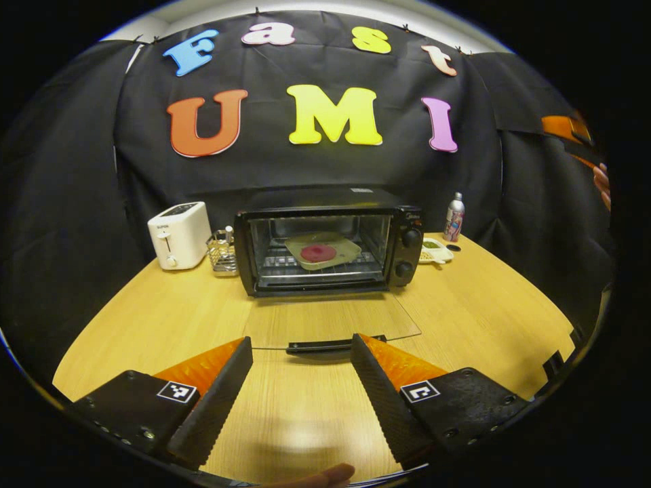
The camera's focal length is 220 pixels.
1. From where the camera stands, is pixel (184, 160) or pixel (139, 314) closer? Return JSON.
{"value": "pixel (139, 314)"}
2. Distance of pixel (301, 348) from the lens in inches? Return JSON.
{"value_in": 9.2}
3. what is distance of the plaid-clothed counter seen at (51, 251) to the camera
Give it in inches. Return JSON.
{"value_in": null}
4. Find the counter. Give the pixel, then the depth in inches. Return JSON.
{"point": [482, 318], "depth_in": 12.3}
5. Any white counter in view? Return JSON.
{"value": false}
